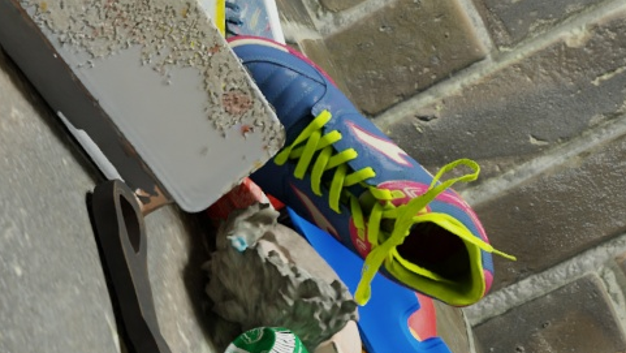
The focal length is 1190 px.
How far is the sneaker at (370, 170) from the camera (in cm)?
75.2
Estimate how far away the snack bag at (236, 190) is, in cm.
79.2
